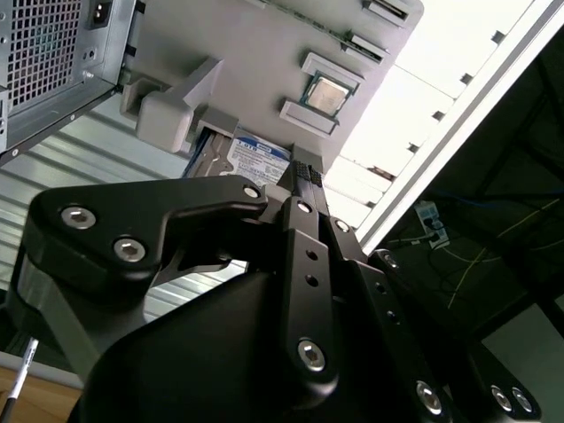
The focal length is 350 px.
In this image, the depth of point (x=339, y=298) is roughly 10.0 cm.
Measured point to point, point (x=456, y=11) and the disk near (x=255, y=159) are 21.4 cm apart.
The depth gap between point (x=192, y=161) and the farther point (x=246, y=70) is 4.8 cm.
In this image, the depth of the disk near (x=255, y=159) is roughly 31.5 cm.
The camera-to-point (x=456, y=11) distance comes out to 29.7 cm.
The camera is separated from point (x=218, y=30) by 30.7 cm.
